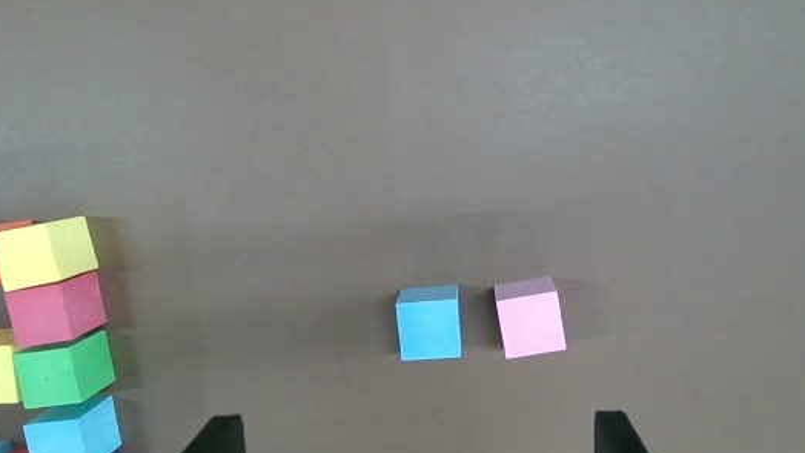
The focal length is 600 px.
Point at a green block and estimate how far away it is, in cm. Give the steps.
Pixel: (59, 373)
Edges: (58, 344), (74, 403)
Size in pixels = sqrt((74 - 58)^2 + (403 - 344)^2) = 61 px
True size ≈ 6.4 cm
Depth = focal length * true size / size in pixels = 600 * 6.4 / 61 = 63.0 cm
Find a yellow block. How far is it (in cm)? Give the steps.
Pixel: (42, 254)
Edges: (37, 224), (49, 283)
Size in pixels = sqrt((49 - 37)^2 + (283 - 224)^2) = 60 px
True size ≈ 6.0 cm
Depth = focal length * true size / size in pixels = 600 * 6.0 / 60 = 60.0 cm
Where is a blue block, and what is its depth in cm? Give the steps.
Pixel: (427, 310)
Edges: (426, 288), (431, 358)
Size in pixels = sqrt((431 - 426)^2 + (358 - 288)^2) = 70 px
True size ≈ 7.1 cm
Depth = focal length * true size / size in pixels = 600 * 7.1 / 70 = 60.9 cm
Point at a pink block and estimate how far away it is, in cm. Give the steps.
Pixel: (54, 312)
Edges: (50, 284), (64, 341)
Size in pixels = sqrt((64 - 50)^2 + (341 - 284)^2) = 59 px
True size ≈ 6.0 cm
Depth = focal length * true size / size in pixels = 600 * 6.0 / 59 = 61.0 cm
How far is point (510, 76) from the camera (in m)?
0.612
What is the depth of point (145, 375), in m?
0.669
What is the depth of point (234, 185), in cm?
63.8
